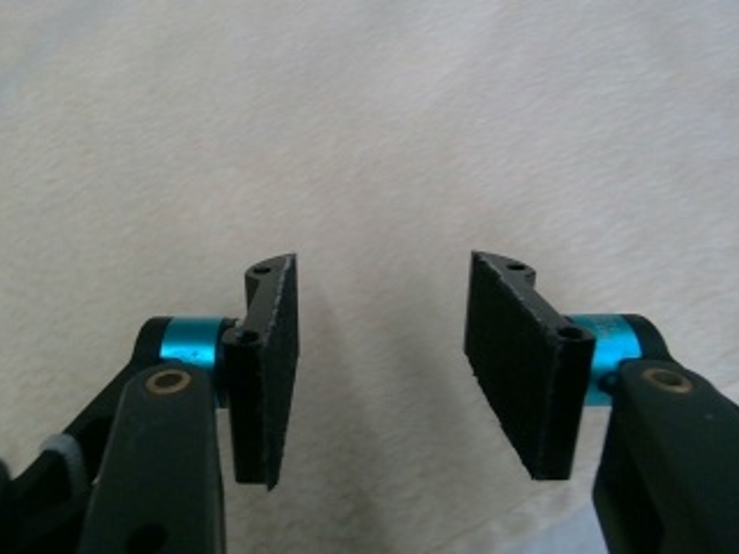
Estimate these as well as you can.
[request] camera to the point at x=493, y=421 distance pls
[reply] 12 centimeters.
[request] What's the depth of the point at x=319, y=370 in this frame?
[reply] 12 centimeters.
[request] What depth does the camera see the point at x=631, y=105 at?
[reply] 16 centimeters.
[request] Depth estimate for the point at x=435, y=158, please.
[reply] 15 centimeters.
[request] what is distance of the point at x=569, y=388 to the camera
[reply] 7 centimeters.
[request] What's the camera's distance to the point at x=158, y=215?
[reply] 13 centimeters.
